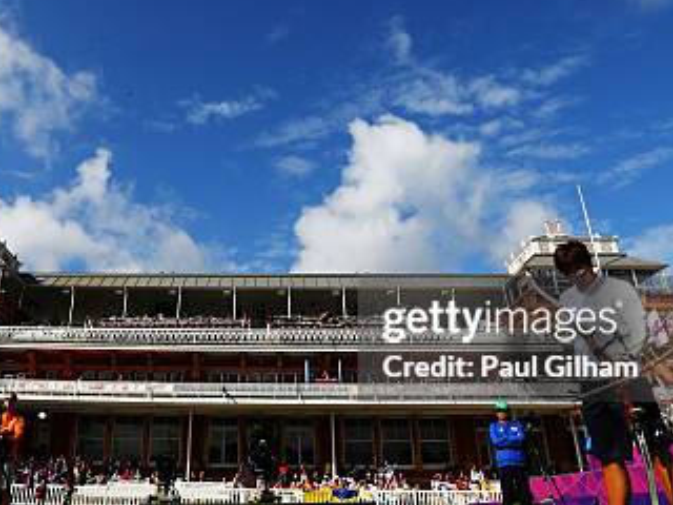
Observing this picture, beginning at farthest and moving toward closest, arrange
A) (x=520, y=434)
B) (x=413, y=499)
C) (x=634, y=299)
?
(x=413, y=499), (x=520, y=434), (x=634, y=299)

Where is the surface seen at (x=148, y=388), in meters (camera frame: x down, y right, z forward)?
(6.08, -8.48, 30.45)

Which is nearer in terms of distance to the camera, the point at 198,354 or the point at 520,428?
the point at 520,428

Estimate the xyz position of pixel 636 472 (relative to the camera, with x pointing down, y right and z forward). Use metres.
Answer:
(4.05, 5.47, 14.11)

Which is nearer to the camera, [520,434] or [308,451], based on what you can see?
[520,434]

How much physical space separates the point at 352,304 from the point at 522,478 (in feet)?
95.9

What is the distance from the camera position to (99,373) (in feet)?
111

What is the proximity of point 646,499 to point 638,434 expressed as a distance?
832 centimetres

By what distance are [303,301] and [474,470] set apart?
13.3m

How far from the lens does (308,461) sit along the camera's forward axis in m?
33.1

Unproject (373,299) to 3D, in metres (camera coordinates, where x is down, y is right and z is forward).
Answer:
(2.53, 1.82, 38.18)

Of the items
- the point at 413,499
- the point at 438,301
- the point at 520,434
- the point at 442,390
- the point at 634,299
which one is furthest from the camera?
the point at 438,301

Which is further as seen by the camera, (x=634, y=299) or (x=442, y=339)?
(x=442, y=339)

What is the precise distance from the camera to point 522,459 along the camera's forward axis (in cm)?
994

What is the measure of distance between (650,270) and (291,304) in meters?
20.2

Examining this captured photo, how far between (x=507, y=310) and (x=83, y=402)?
21559 mm

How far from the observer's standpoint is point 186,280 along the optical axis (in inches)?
1462

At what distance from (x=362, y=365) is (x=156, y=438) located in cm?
1054

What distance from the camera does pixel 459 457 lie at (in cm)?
3351

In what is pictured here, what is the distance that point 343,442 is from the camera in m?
33.7

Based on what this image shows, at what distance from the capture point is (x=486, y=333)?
3505 cm

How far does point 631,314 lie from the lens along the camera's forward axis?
5110 mm

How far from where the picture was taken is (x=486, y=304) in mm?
39159
